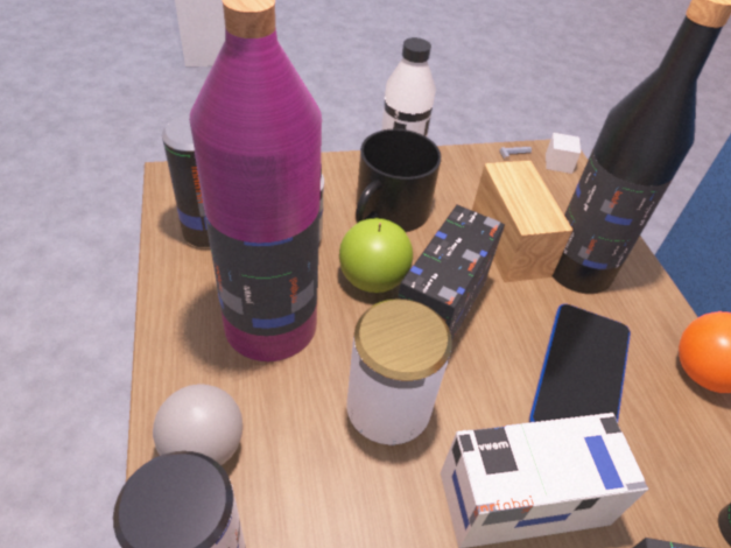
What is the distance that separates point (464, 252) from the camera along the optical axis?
54.2 centimetres

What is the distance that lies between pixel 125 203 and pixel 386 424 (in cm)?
177.7

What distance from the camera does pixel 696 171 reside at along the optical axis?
2.387m

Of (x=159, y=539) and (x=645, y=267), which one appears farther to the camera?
(x=645, y=267)

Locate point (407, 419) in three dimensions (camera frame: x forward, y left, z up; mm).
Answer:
(472, -33, -114)

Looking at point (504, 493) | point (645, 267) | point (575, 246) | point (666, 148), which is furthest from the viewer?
point (645, 267)

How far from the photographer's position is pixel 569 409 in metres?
0.533

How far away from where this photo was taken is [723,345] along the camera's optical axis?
1.720ft

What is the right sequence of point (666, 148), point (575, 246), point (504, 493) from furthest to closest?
point (575, 246)
point (666, 148)
point (504, 493)

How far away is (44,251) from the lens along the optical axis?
1853 millimetres

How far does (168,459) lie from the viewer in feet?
1.180

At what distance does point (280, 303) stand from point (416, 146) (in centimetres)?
28.5

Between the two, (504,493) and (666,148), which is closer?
(504,493)

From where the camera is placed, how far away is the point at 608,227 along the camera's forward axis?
568 millimetres

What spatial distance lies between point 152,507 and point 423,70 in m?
0.497

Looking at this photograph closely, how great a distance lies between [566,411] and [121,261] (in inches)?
63.50

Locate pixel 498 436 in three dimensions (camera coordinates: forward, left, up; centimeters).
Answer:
(43.9, -9.7, -11.9)

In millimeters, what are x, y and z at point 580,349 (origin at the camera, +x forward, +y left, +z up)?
(578, -208, -73)

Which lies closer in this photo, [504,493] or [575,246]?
[504,493]

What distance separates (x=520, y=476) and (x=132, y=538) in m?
0.252

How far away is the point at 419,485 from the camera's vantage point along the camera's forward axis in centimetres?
48.6

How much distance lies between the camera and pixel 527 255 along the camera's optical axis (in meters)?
0.613

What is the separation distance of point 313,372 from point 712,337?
1.183ft
